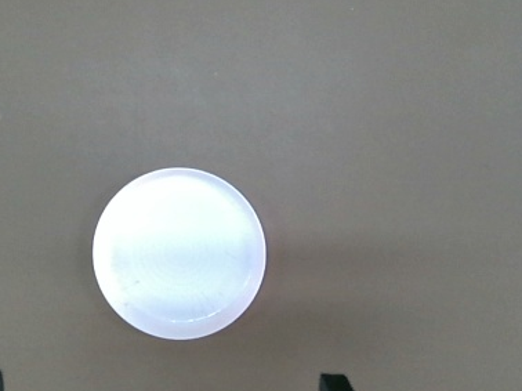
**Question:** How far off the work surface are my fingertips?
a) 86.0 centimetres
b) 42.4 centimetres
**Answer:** b) 42.4 centimetres

